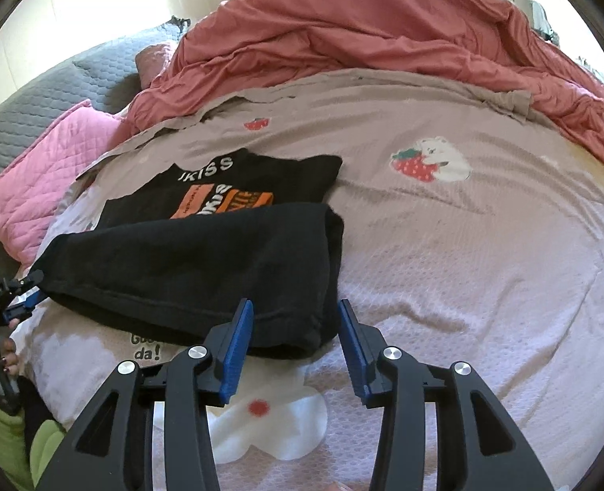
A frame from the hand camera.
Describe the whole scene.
A dark printed garment lies partly folded on a bed with a pale, patterned sheet, with a rumpled coral-red cover behind it and pink and grey quilted items at the left. Two black grippers with blue tips reach in from the bottom of the view. Part of another gripper and a person's hand show at the left edge.
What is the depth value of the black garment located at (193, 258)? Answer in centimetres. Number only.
15.7
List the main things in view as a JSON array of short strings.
["black garment", "patterned bed sheet", "coral-red cover", "pink quilted pillow", "grey quilted item", "black grippers with blue tips", "hand"]
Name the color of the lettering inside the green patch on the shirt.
The patch is orange, not green; its lettering is black and white.
